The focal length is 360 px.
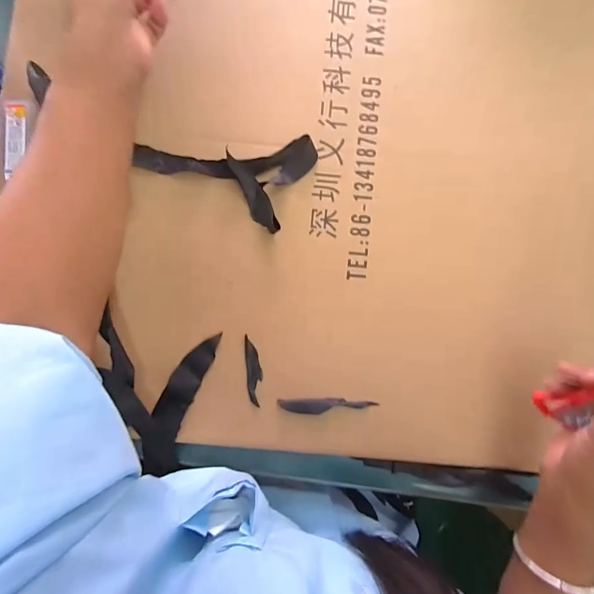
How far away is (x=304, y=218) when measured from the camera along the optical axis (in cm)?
36.2

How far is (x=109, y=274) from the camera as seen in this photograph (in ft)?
0.892

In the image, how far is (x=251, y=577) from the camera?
0.687 feet

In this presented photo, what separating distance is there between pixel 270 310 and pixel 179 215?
12.5 cm

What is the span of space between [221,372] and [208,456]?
0.266ft

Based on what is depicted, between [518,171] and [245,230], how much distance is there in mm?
350

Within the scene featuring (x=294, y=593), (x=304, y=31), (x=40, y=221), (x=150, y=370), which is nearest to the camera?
(x=294, y=593)

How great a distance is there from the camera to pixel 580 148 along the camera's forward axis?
41.7 centimetres

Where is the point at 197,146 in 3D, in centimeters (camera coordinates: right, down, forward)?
(-9.9, -15.1, 36.3)

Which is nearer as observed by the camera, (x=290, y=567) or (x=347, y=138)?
(x=290, y=567)

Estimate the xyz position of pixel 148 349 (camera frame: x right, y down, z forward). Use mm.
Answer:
(-140, 49, 342)

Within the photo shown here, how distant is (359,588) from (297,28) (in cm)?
48.5

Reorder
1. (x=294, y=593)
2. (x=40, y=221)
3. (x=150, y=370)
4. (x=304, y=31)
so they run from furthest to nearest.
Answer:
(x=304, y=31), (x=150, y=370), (x=40, y=221), (x=294, y=593)

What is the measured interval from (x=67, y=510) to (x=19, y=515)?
2.0 cm

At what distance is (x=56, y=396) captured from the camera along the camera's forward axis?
0.606 feet

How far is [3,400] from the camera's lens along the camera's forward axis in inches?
6.77

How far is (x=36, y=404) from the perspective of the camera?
17.7 cm

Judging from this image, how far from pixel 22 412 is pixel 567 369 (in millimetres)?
382

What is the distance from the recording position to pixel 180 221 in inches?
13.45

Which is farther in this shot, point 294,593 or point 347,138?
point 347,138

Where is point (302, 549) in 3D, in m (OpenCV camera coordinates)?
(0.004, 0.165, 0.237)

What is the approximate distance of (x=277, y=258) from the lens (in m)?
0.359

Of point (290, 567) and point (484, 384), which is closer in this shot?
point (290, 567)
